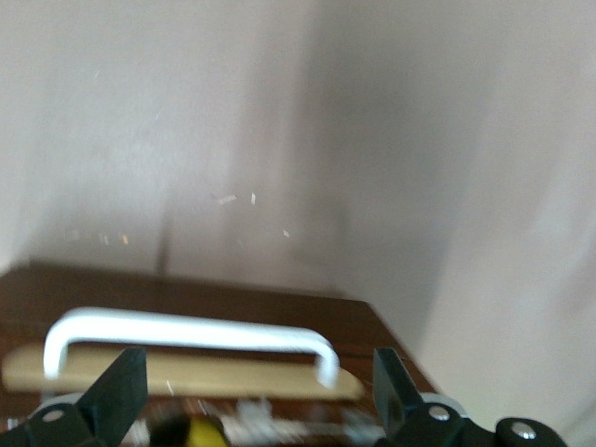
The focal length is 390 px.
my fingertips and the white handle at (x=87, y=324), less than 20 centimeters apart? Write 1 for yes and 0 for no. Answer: 1
